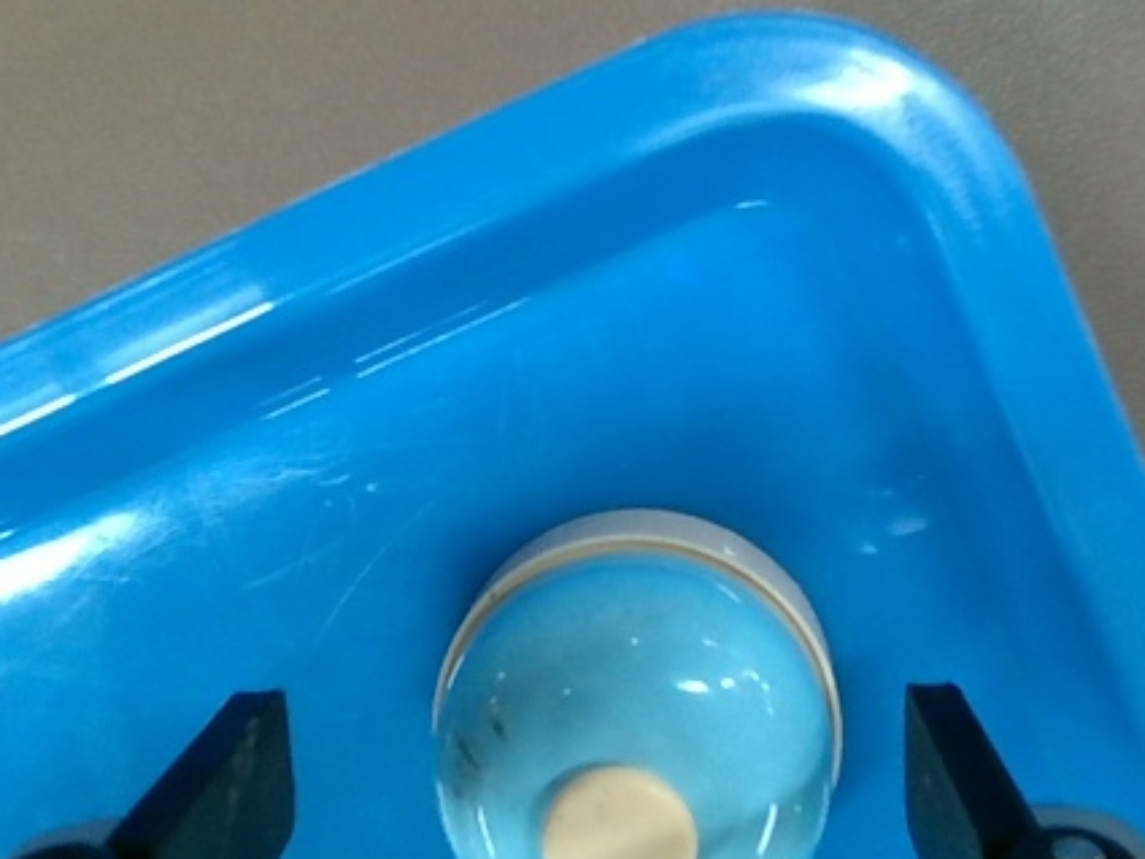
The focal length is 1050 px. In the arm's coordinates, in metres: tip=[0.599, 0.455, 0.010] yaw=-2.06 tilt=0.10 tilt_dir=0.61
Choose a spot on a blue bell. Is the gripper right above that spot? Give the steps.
Blue bell: at (638, 714)
Where the gripper would land: (596, 706)
Error right in the image ≈ 0.010 m
Error up in the image ≈ 0.010 m
Image right, in the arm's axes = (cos(yaw), sin(yaw)) = (cos(-2.06), sin(-2.06)) = (-0.470, -0.883)
Image up, in the arm's axes = (-sin(yaw), cos(yaw)) = (0.883, -0.470)
Move = error right * image right + error up * image up = 0.010 * (-0.470, -0.883) + 0.010 * (0.883, -0.470) = (0.004, -0.014) m
New position = tip + move = (0.599, 0.455) + (0.004, -0.014) = (0.603, 0.441) m
Length of the move = sqrt(0.004^2 + (-0.014)^2) = 0.015 m
Lined up (within 0.02 m)? 0.015 < 0.02, so yes
